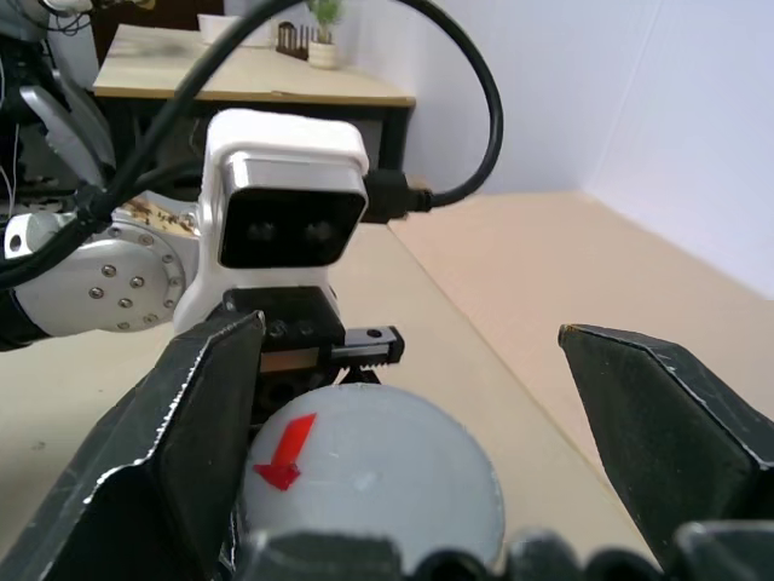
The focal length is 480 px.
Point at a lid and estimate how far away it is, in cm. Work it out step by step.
Position in the image: (369, 478)
Edges: (251, 447), (502, 501)
Apparent size = sqrt((502 - 251)^2 + (501 - 447)^2) = 257 px
True size: about 5.1 cm
Distance from the camera = focal length * true size / apparent size = 480 * 5.1 / 257 = 9.5 cm
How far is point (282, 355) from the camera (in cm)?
14.9
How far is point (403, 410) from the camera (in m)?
0.104
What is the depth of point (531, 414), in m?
0.369
